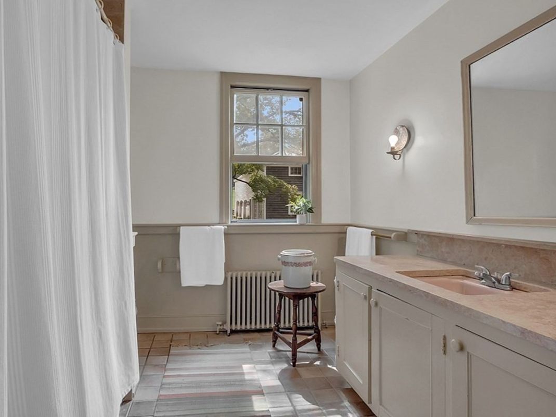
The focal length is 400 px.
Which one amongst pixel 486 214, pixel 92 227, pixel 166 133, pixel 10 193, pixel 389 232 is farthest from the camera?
pixel 166 133

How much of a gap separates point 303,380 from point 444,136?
1.84 meters

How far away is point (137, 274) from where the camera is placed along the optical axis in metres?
3.69

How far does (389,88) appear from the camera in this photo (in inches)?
127

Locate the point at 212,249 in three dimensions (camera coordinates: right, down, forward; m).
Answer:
(-0.59, 0.37, 3.61)

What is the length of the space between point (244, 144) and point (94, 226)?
2.50m

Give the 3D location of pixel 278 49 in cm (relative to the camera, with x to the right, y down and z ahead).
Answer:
(0, -129, 325)

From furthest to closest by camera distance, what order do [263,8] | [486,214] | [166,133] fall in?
[166,133]
[263,8]
[486,214]

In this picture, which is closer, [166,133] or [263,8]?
[263,8]

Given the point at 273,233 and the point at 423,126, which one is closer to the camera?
the point at 423,126

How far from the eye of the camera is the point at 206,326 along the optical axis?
12.4ft

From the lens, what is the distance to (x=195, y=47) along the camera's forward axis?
323 centimetres

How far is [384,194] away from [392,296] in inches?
58.4

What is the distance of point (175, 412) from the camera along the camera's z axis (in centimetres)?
229

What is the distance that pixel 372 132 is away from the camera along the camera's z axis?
11.6ft

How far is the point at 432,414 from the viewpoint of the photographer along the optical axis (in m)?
1.60

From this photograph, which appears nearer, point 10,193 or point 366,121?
point 10,193

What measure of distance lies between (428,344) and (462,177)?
1.09 m

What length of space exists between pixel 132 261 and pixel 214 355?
143 centimetres

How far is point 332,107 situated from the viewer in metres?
4.03

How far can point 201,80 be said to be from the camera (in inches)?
149

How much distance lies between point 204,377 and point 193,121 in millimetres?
2238

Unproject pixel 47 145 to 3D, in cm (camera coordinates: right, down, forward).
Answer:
(-66, -18, 115)
